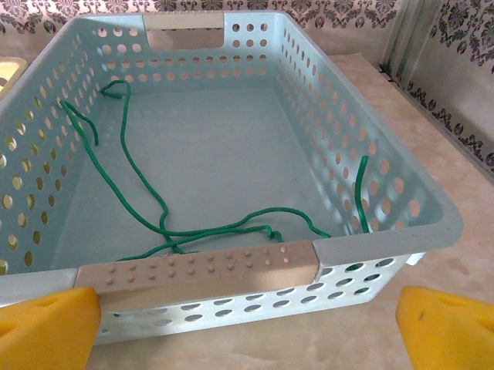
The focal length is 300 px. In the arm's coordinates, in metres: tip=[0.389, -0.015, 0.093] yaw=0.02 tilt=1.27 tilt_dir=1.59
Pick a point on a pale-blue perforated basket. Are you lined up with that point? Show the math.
Pale-blue perforated basket: pixel (196, 267)
Spot straight below the gripper: below the image
Error right in the image ~ -0.019 m
Error up in the image ~ 0.017 m
Image right, in the arm's axes = (cos(yaw), sin(yaw)) = (cos(0.02), sin(0.02)) = (1.000, 0.020)
Image up, in the arm's axes = (-sin(yaw), cos(yaw)) = (-0.020, 1.000)
Move = error right * image right + error up * image up = -0.019 * (1.000, 0.020) + 0.017 * (-0.020, 1.000) = (-0.019, 0.017) m
Target = tip + move = (0.389, -0.015) + (-0.019, 0.017) = (0.370, 0.002) m
Length of the move = sqrt((-0.019)**2 + 0.017**2) = 0.025 m
Lined up (within 0.02 m)? 0.025 >= 0.02, so no
